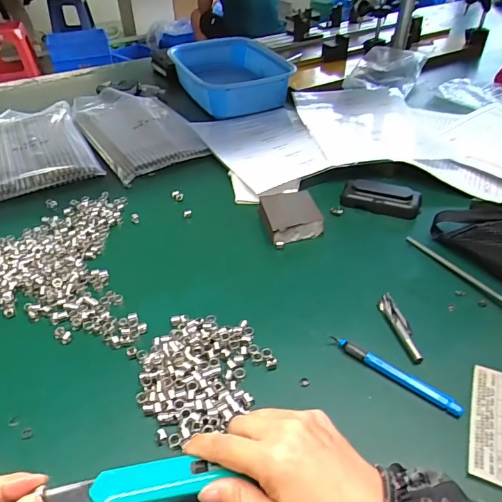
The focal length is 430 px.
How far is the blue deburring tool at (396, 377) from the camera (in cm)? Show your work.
Edges: (331, 337), (463, 412)
Physical span across the view: about 13.7 cm
Span in pixels = sqrt((463 - 331)^2 + (412 - 337)^2) = 152 px
Distance from the camera = focal length * physical span / span in pixels = 430 * 13.7 / 152 = 38.8 cm
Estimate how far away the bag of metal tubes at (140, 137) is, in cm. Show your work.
Edges: (74, 100), (210, 153)
Physical span across the view: about 27.3 cm
Span in pixels = sqrt((210 - 74)^2 + (153 - 100)^2) = 146 px
Distance from the camera = focal length * physical span / span in pixels = 430 * 27.3 / 146 = 80.4 cm
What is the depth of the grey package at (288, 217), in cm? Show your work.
Edges: (263, 224), (320, 212)
Physical span across the view: about 7.8 cm
Span in pixels = sqrt((320 - 263)^2 + (224 - 212)^2) = 58 px
Distance from the camera = focal length * physical span / span in pixels = 430 * 7.8 / 58 = 57.8 cm
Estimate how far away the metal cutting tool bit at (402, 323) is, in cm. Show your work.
Edges: (381, 297), (422, 361)
Physical span across the view: about 7.6 cm
Span in pixels = sqrt((422 - 381)^2 + (361 - 297)^2) = 76 px
Distance from the camera = focal length * physical span / span in pixels = 430 * 7.6 / 76 = 43.0 cm
